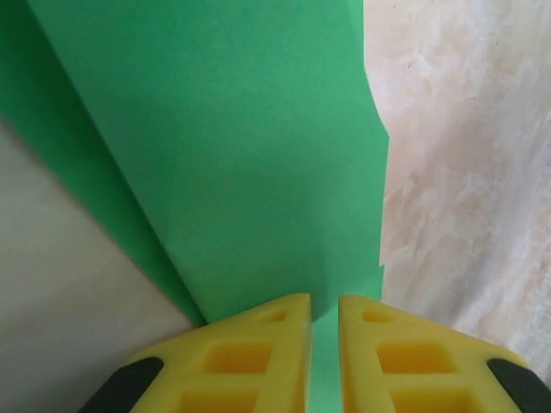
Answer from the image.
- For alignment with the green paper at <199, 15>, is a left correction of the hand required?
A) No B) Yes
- B
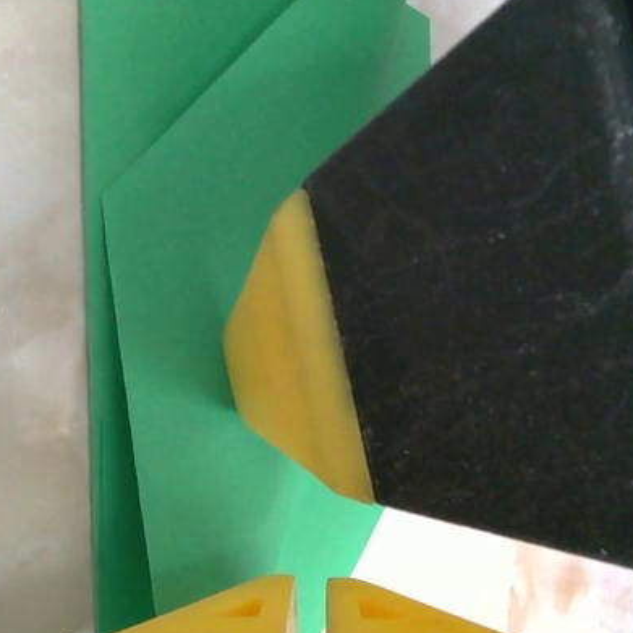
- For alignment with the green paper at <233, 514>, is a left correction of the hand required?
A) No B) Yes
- B
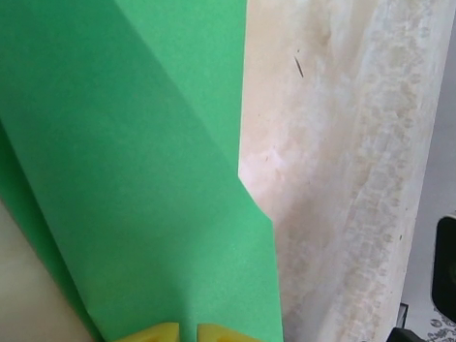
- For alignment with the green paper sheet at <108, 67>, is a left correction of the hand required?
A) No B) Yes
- B
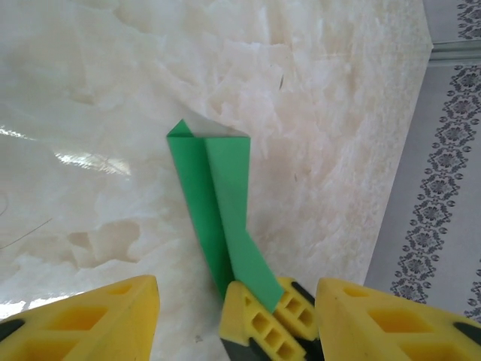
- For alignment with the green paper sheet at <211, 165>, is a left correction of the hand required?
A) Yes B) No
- A
